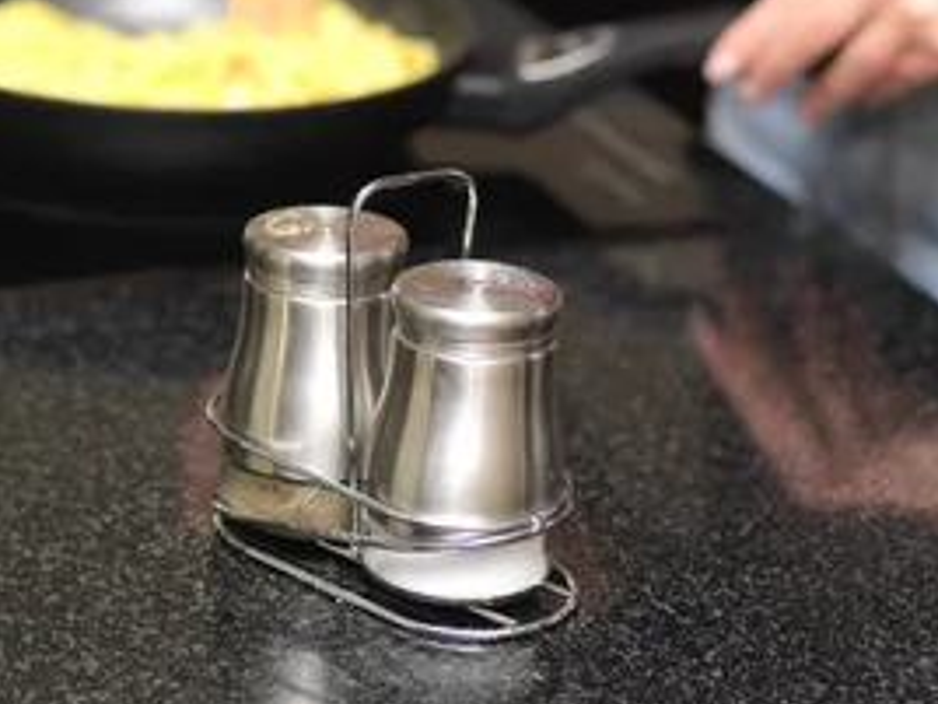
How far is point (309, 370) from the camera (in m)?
1.048
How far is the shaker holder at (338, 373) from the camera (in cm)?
103.1
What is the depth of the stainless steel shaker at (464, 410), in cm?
100.2
